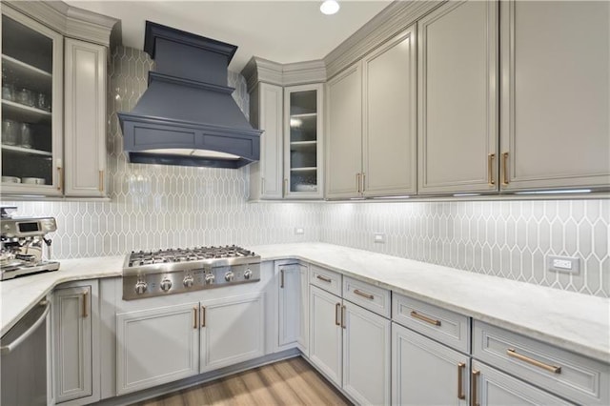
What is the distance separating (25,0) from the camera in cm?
176

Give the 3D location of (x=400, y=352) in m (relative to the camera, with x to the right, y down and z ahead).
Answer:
(0.51, 0.79, 1.56)

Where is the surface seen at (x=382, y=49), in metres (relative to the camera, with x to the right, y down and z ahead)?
(0.56, -1.10, 2.10)

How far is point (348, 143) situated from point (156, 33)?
1710mm

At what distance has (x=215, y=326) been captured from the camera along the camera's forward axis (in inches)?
87.6

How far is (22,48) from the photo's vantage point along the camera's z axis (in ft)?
5.99

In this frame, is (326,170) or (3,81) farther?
(326,170)

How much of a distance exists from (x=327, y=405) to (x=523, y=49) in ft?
7.67

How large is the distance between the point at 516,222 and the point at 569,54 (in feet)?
2.80

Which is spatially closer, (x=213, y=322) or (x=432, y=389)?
(x=432, y=389)

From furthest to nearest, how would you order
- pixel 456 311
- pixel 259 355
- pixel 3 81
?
pixel 259 355, pixel 3 81, pixel 456 311

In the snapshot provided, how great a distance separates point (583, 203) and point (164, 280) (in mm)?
2450

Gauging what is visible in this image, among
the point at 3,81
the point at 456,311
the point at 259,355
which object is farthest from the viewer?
the point at 259,355

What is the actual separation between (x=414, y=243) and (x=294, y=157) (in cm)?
138

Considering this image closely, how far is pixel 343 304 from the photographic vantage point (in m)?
1.99

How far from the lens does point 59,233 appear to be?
2.24m

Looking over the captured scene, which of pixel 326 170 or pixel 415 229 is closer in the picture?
pixel 415 229

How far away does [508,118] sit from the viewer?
1.35 m

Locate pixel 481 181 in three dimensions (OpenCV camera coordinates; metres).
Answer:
(0.89, -0.11, 1.46)

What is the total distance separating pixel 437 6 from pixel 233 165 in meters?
2.06

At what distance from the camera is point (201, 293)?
2176 mm

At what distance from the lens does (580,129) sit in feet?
3.71

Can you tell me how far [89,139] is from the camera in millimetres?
2082
